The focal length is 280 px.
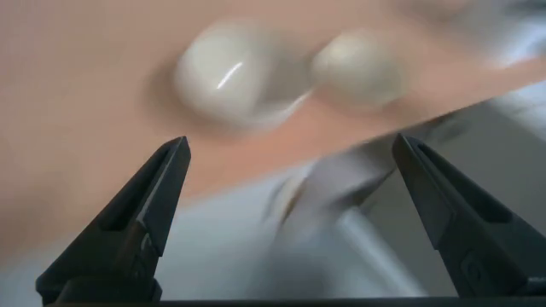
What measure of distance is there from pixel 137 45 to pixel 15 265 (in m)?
0.31

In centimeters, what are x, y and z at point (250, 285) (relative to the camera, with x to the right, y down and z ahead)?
(-7.6, 43.2, 93.1)

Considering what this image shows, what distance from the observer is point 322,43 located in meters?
0.48

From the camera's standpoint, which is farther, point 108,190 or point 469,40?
point 469,40

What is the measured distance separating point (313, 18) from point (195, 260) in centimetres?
50.7

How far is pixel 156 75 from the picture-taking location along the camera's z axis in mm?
365

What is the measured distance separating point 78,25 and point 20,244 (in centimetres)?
34.8

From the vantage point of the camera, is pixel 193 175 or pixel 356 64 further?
pixel 356 64

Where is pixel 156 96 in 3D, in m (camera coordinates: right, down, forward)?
(-0.143, -0.075, 0.340)

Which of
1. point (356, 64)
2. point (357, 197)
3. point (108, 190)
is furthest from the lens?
point (357, 197)

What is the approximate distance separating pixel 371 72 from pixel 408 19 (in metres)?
0.27

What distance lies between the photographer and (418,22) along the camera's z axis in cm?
60.0

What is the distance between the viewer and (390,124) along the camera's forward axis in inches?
14.52

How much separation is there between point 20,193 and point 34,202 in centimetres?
1.7

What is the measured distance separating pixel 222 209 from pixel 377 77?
0.31 meters

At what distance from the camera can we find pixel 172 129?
30.9 cm

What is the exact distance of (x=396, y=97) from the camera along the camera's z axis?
0.41 metres

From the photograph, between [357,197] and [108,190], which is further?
[357,197]

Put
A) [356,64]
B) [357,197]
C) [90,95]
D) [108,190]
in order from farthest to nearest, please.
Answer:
[357,197] > [356,64] > [90,95] > [108,190]

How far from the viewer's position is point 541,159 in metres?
0.49

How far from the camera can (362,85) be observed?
41.4 cm

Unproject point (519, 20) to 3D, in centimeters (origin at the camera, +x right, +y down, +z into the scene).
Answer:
(43.1, -24.1, 48.0)

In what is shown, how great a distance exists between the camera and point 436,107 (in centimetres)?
40.8
